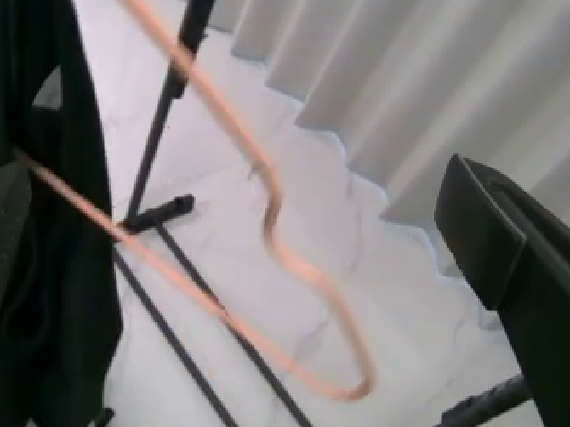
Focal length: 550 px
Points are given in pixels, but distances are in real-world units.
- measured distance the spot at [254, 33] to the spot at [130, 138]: 61 cm
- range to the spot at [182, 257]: 135 cm
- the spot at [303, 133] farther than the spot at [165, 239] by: 44 cm
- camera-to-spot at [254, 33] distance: 184 cm
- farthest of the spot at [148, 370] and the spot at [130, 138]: The spot at [130, 138]
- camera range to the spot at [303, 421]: 123 cm
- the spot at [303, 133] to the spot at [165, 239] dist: 65 cm
